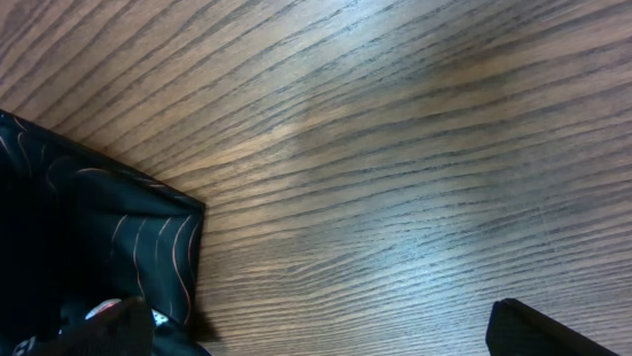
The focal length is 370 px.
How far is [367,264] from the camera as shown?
7.52 inches

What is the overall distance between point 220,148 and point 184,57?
4.5cm

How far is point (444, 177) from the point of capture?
163 mm

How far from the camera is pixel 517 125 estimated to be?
5.80 inches

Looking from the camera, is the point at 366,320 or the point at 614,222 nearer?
the point at 614,222

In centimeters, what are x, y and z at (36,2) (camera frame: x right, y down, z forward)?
(-13.3, -8.3, 17.8)

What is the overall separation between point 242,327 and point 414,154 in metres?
0.15

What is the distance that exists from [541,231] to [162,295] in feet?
0.64

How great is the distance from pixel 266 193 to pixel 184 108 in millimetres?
58

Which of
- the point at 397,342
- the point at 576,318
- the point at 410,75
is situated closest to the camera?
the point at 410,75

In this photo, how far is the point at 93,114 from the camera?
19.6cm

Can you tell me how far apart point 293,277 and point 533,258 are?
12.0 centimetres

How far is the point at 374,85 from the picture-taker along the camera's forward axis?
0.15 metres

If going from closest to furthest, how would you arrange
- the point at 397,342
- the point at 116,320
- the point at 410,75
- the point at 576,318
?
the point at 116,320 < the point at 410,75 < the point at 576,318 < the point at 397,342

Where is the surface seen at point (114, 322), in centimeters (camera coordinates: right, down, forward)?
(-4.2, 3.0, 7.8)

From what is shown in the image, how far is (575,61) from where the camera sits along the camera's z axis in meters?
0.13

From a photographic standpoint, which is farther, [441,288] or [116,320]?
[441,288]

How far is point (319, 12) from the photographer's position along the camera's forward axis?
5.86 inches

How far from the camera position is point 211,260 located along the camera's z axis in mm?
216

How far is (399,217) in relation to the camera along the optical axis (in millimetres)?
176

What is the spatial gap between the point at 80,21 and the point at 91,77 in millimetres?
26

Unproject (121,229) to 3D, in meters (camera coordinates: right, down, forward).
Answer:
(-0.100, 0.026, 0.192)

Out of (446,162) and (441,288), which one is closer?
(446,162)
